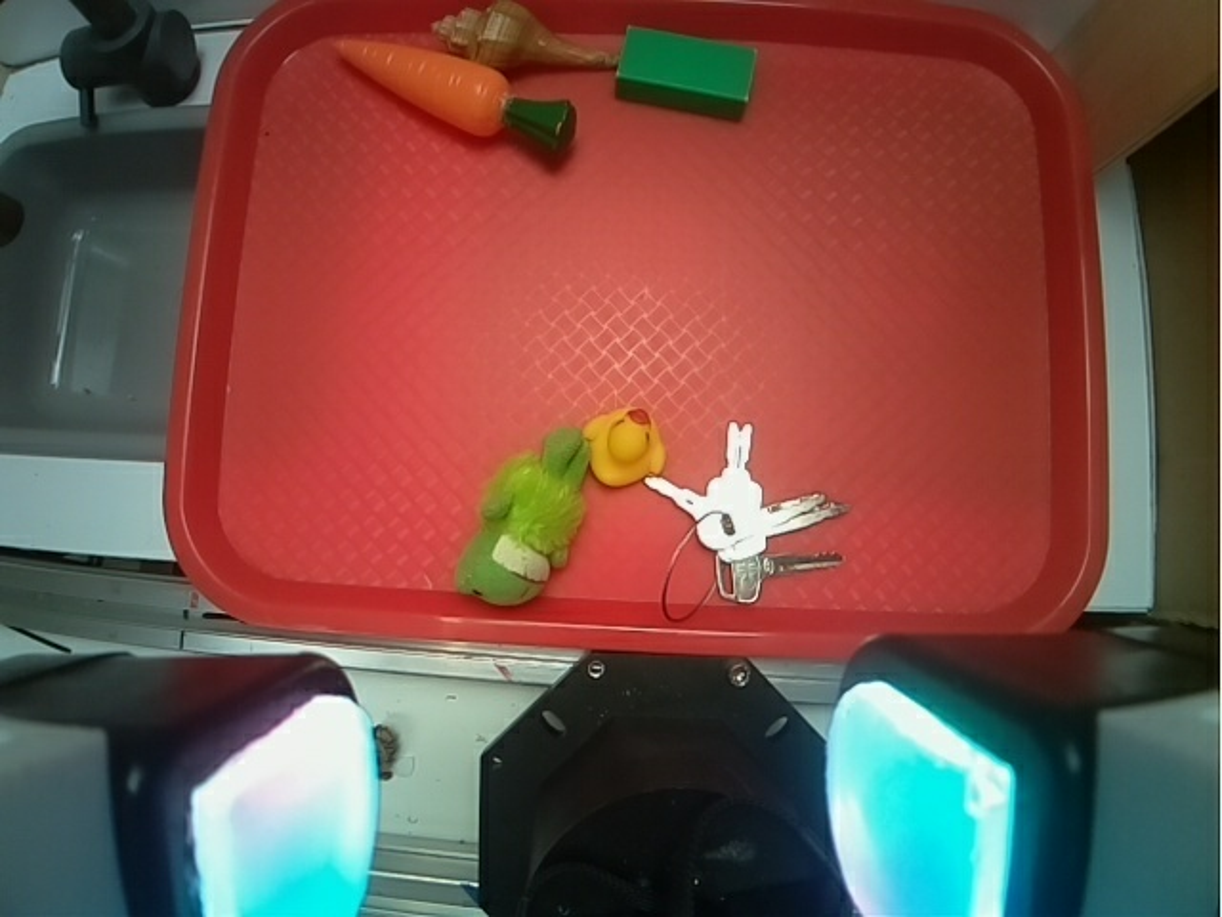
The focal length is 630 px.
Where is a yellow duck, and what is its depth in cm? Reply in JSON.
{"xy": [625, 444], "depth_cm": 25.3}
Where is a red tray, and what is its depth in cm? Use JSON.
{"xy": [854, 272], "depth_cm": 28.0}
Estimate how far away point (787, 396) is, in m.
0.277
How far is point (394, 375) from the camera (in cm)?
28.4
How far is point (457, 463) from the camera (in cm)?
28.0
